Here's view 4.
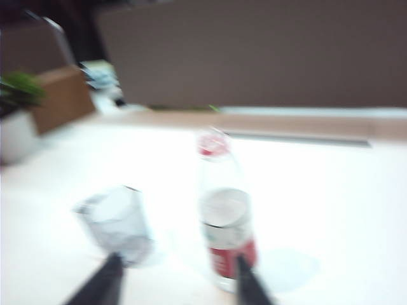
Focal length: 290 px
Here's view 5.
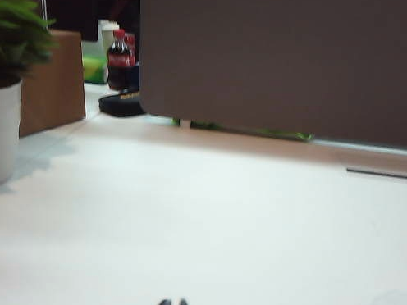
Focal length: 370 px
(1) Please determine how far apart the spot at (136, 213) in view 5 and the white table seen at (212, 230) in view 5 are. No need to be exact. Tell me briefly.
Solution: Around 10 centimeters.
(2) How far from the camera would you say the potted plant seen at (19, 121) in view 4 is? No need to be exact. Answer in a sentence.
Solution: That's 84 centimeters.
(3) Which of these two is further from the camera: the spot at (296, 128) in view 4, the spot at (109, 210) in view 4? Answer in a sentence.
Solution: The spot at (296, 128) in view 4 is deeper.
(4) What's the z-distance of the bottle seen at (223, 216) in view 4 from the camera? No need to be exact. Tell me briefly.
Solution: About 30 centimeters from the camera.
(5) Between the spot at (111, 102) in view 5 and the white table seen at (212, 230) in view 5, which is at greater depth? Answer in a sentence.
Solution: The spot at (111, 102) in view 5 is more distant.
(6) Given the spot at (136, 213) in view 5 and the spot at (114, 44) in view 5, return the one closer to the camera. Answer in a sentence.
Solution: It's the spot at (136, 213) in view 5.
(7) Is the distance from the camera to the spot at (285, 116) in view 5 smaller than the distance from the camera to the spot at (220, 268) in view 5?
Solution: No.
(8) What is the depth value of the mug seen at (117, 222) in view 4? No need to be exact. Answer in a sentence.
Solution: It's about 40 centimeters away.
